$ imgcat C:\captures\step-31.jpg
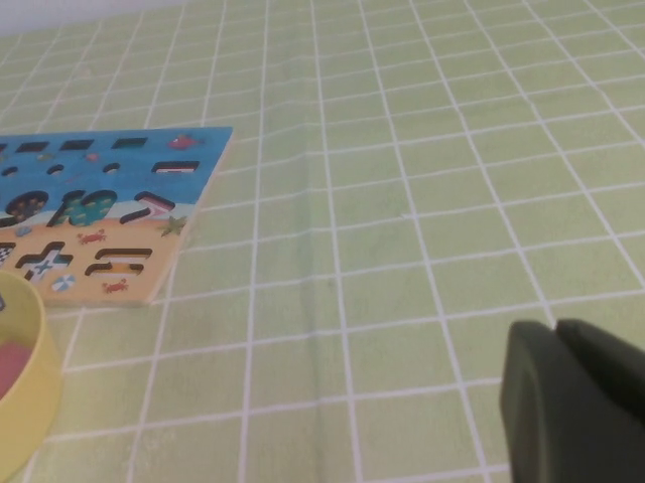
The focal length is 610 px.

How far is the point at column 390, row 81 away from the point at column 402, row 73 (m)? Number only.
0.015

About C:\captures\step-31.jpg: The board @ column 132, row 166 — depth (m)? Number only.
0.457

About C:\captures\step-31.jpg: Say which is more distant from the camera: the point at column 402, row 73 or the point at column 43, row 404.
point at column 402, row 73

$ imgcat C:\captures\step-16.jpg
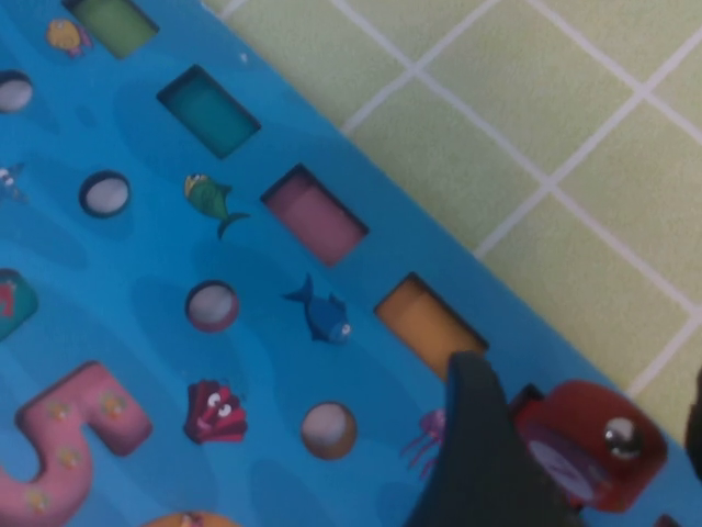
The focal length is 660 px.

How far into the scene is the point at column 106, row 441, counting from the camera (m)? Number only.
0.144

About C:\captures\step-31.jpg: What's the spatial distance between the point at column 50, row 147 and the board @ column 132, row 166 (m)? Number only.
0.089

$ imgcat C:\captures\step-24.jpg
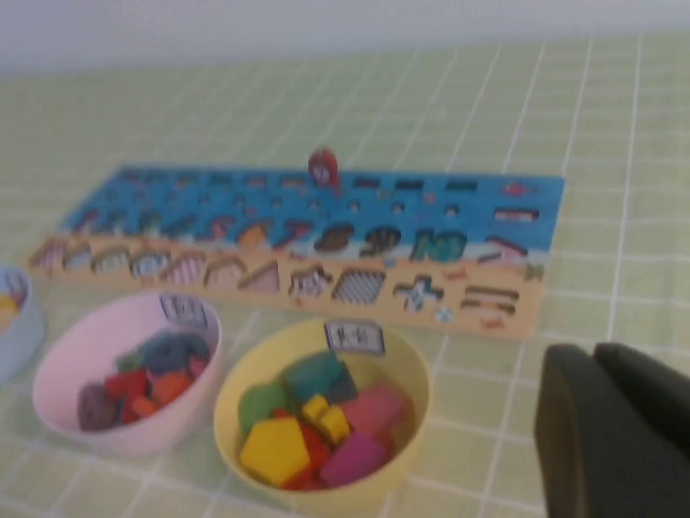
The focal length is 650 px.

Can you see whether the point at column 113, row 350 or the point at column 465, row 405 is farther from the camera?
point at column 113, row 350

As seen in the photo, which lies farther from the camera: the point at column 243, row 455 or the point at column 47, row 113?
point at column 47, row 113

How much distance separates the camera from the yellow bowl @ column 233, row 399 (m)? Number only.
0.394

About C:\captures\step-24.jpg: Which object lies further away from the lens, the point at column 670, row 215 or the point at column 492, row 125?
point at column 492, row 125

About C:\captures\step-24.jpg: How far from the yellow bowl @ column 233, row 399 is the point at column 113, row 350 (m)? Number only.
0.122

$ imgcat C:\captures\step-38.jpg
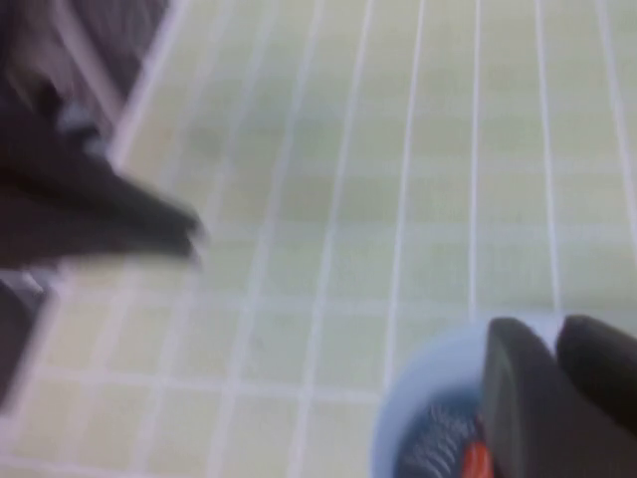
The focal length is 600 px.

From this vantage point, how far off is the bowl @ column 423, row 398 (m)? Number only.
0.271

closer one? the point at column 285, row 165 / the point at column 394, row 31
point at column 285, row 165

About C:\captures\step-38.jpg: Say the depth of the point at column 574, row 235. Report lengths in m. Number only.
0.319

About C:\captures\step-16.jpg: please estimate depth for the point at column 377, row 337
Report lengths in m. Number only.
0.152

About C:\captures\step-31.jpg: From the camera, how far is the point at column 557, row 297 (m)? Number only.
0.318

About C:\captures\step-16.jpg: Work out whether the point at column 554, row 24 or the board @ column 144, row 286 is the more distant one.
point at column 554, row 24

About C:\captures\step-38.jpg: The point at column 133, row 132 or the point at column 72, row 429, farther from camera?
point at column 133, row 132

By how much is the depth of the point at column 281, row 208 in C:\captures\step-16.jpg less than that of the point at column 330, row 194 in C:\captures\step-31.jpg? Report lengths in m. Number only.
0.248

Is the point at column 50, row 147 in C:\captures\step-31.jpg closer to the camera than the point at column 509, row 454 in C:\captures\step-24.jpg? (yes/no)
No

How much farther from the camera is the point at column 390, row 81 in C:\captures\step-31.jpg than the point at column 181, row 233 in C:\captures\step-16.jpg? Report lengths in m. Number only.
0.354

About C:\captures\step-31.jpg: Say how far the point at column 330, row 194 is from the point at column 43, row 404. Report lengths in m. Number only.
0.213

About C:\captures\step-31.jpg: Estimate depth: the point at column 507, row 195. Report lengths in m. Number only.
0.383

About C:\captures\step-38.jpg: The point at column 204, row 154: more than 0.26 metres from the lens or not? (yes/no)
Yes

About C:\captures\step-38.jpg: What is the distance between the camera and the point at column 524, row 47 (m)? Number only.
0.421

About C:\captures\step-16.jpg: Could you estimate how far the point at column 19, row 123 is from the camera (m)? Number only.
0.167

